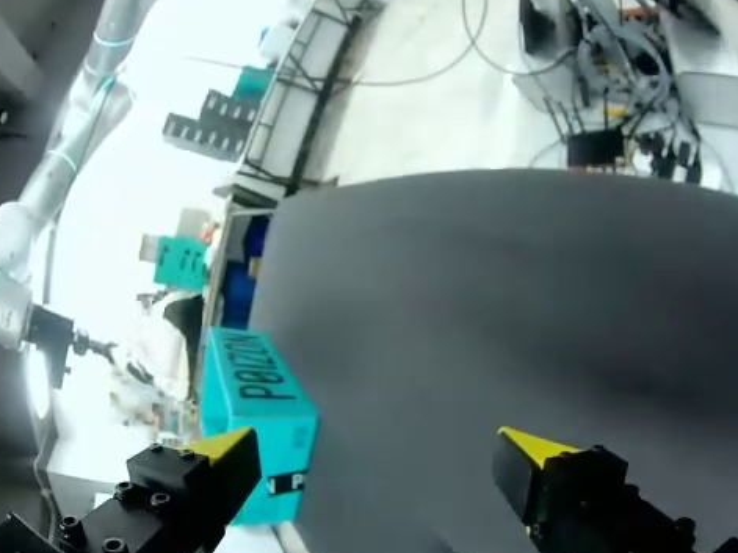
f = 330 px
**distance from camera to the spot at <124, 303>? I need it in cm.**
around 252.9 cm

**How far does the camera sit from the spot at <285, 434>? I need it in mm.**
around 500 mm

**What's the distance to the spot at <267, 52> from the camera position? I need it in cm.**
around 248.8 cm

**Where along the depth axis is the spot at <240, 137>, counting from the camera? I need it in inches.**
around 98.8 in

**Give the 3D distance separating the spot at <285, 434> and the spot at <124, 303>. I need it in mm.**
around 2989 mm

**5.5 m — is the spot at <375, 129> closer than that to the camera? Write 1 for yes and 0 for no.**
1

